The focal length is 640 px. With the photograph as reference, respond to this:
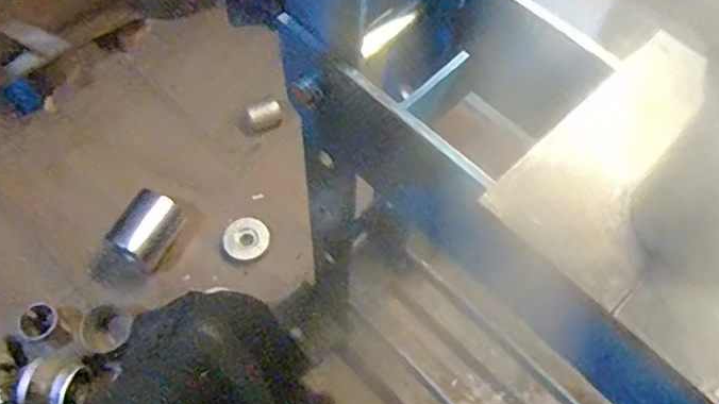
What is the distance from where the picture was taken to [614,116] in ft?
1.403

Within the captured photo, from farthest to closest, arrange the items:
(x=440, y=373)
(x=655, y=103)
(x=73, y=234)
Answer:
(x=73, y=234) > (x=440, y=373) > (x=655, y=103)

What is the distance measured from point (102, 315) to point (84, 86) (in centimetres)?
45.0

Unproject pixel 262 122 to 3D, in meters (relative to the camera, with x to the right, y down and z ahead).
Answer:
(-0.174, -0.142, 1.136)

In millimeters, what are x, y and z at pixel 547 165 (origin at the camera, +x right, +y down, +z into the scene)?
(119, -23, 407)

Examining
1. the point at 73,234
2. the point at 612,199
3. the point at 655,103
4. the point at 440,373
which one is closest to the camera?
the point at 612,199

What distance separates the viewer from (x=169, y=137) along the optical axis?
1.151m

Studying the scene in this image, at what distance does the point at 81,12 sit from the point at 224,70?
97.8 centimetres

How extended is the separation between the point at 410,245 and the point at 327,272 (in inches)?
5.28

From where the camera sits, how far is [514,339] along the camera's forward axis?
95.8 cm

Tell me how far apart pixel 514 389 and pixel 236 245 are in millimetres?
482

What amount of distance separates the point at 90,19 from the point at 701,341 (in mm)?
345

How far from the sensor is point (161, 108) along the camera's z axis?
1172mm

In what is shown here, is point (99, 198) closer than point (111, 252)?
No

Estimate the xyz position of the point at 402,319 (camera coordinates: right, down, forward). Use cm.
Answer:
(6.6, 18.0, 97.5)

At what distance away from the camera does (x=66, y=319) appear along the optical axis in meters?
0.961

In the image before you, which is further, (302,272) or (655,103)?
(302,272)

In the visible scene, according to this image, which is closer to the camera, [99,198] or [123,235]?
[123,235]

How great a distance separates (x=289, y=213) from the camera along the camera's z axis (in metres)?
1.058

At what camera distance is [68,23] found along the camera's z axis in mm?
244

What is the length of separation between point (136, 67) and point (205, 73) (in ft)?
0.432

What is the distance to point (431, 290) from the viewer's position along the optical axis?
3.214ft

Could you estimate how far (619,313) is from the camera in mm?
361
